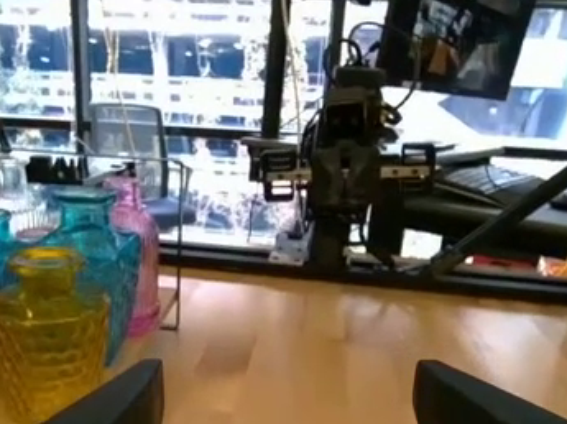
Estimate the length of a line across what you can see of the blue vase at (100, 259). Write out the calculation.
Real size ≈ 10.7 cm
Endpoints: (61, 188), (131, 315)
Size in pixels = √((131 - 61)² + (315 - 188)²) = 145 px
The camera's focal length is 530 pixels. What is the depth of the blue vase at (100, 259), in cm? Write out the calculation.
Depth = focal length · real size / size in pixels = 530 · 10.7 / 145 = 39.1 cm
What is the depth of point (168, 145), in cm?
322.0
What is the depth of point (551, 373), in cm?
52.4
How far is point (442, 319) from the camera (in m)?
0.64
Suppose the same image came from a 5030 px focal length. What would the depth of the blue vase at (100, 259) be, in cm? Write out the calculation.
Depth = focal length · real size / size in pixels = 5030 · 10.7 / 145 = 371.2 cm
